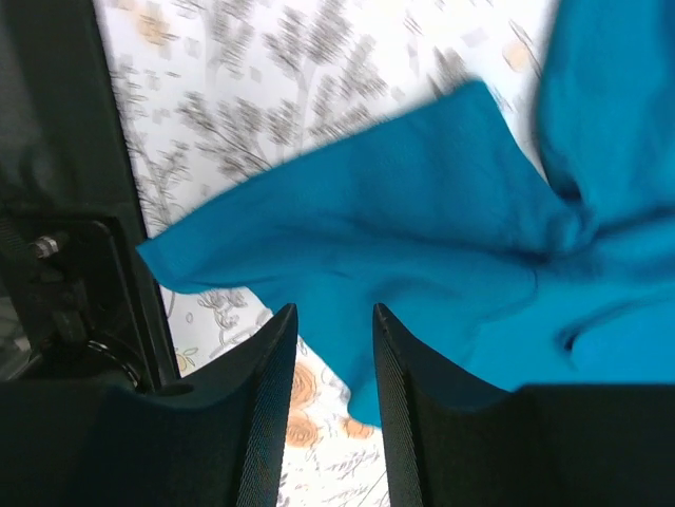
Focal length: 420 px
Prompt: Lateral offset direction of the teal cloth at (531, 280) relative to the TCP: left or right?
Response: right

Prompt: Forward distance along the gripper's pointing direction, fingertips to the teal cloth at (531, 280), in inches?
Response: 1.2 inches

